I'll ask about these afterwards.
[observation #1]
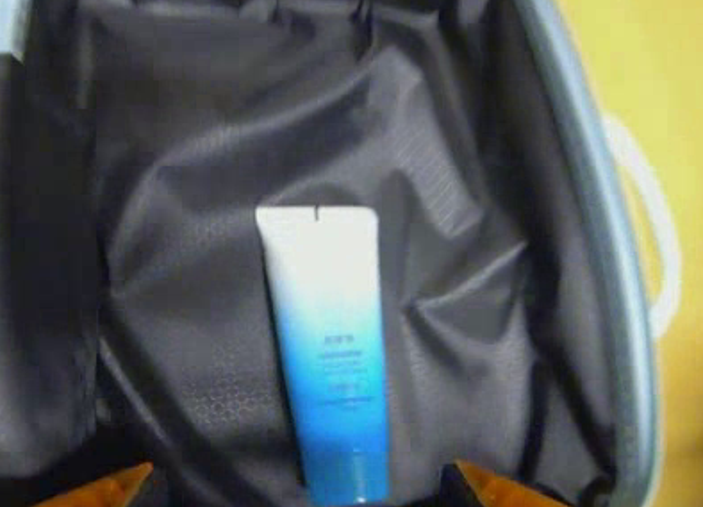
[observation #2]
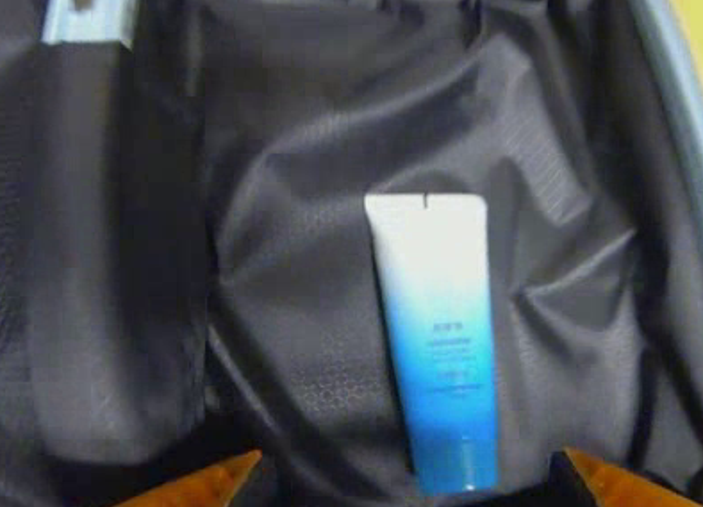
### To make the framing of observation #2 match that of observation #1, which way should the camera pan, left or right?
right

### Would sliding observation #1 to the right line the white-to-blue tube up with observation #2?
yes

